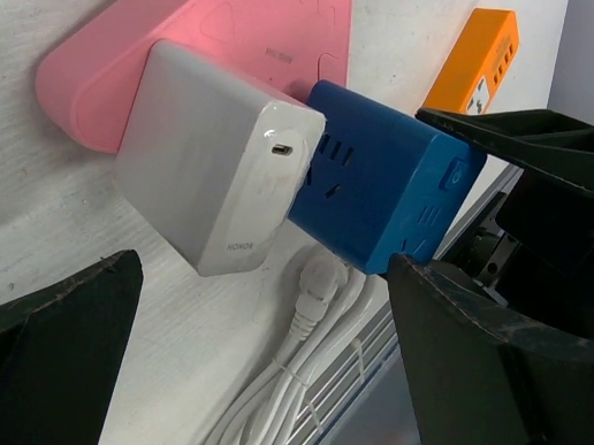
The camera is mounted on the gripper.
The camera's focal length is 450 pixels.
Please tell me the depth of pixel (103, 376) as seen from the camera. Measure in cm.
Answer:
11.9
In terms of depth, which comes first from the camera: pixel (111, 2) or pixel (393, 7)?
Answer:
pixel (111, 2)
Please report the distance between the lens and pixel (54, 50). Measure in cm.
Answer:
14.6
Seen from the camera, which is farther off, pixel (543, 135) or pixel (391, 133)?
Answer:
pixel (543, 135)
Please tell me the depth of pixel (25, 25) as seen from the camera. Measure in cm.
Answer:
14.3
